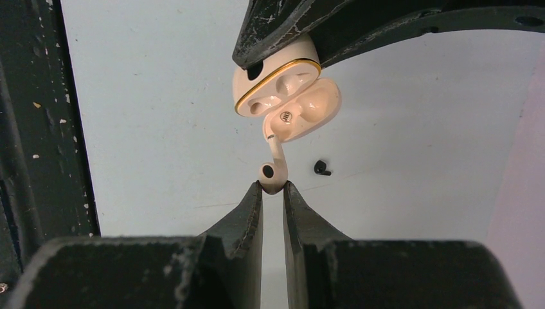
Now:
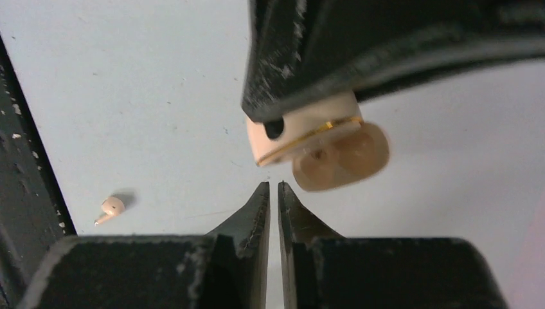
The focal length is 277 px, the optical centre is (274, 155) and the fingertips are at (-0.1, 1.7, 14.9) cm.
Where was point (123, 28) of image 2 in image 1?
[163, 38]
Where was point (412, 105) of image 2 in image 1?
[388, 121]
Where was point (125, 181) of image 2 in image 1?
[147, 169]
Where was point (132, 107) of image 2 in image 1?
[161, 104]
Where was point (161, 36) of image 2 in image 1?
[192, 47]
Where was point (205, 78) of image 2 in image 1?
[224, 85]
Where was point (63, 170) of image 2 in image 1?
[97, 155]
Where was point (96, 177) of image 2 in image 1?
[123, 163]
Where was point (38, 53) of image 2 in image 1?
[93, 53]
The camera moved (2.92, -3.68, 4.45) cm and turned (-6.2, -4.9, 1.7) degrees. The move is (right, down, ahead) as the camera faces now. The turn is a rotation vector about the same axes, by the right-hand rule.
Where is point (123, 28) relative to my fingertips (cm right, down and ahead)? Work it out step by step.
Same point in image 1: (163, 38)
Lens distortion: small
Without the rotation = (163, 38) rotated by (6.2, 4.9, -1.7) degrees = (181, 8)
Disparity in x = 181 - 123 = 58 px
Pixels from centre = 181 - 274 = -93 px
Depth = (focal length * move right - pixels from centre * move ahead) / disparity = (277 * 2.92 - (-93) * 4.45) / 58 = (808.84 - (-413.85)) / 58 = 1222.69 / 58 = 21.1 cm
Right of the camera: about -11.7 cm
Down from the camera: about -9.8 cm
Offset = (right, down, depth) - fingertips = (-11.7, -9.8, 21.1) - (-0.1, 1.7, 14.9) = (-11.6, -11.5, 6.2) cm
Is that point where the fingertips would close? no
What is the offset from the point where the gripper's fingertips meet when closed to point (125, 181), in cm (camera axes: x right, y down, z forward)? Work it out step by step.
Same point in image 1: (147, 169)
Lens distortion: small
Without the rotation = (147, 169) rotated by (6.2, 4.9, -1.7) degrees = (175, 142)
Disparity in x = 175 - 125 = 50 px
Pixels from centre = 175 - 274 = -99 px
Depth = (focal length * move right - pixels from centre * move ahead) / disparity = (277 * 2.92 - (-99) * 4.45) / 50 = (808.84 - (-440.55)) / 50 = 1249.39 / 50 = 25.0 cm
Right of the camera: about -13.6 cm
Down from the camera: about 2.4 cm
Offset = (right, down, depth) - fingertips = (-13.6, 2.4, 25.0) - (-0.1, 1.7, 14.9) = (-13.5, 0.7, 10.1) cm
Is that point where the fingertips would close? no
